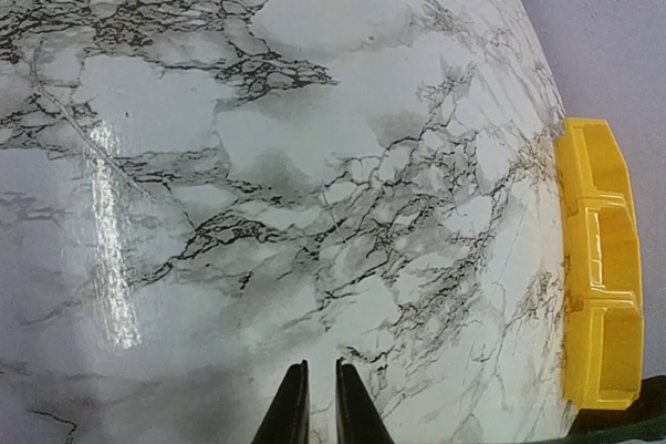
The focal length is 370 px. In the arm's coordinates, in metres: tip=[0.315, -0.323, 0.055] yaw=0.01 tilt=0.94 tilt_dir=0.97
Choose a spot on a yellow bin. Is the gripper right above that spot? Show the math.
Yellow bin: pixel (595, 267)
Where the gripper would land: (245, 357)
Error right in the picture ≈ 0.391 m
Error up in the picture ≈ 0.028 m
Picture right, in the arm's axes = (cos(yaw), sin(yaw)) = (cos(0.01), sin(0.01)) = (1.000, 0.010)
Picture up, in the arm's axes = (-sin(yaw), cos(yaw)) = (-0.010, 1.000)
Move = error right · picture right + error up · picture up = 0.391 · (1.000, 0.010) + 0.028 · (-0.010, 1.000) = (0.391, 0.032) m
New position = tip + move = (0.315, -0.323) + (0.391, 0.032) = (0.706, -0.291) m
Distance to move = √(0.391² + 0.032²) = 0.392 m
Lined up (within 0.02 m)? 0.392 ≥ 0.02, so no
